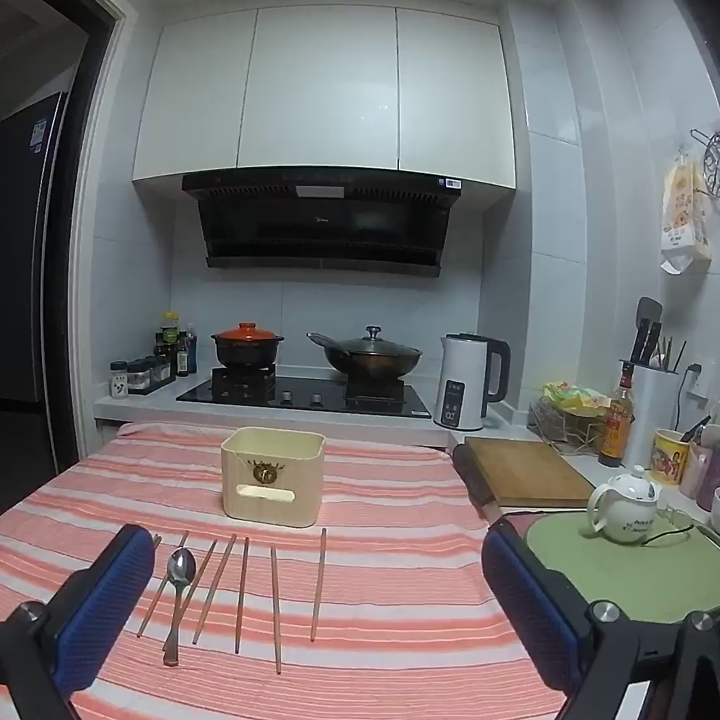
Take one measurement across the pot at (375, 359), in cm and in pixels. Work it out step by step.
Physical span ~ 29.9 cm
Edge pixels: (325, 353), (421, 353)
Span in the image = 421 - 325 = 96 px
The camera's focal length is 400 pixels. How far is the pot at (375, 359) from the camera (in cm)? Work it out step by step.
Distance = focal length * physical span / span in the image = 400 * 29.9 / 96 = 124.6 cm
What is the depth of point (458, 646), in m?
0.378
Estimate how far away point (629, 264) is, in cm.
75.6
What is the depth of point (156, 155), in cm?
106.2
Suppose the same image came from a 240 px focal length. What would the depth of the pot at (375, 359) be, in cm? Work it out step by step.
Distance = focal length * physical span / span in the image = 240 * 29.9 / 96 = 74.8 cm
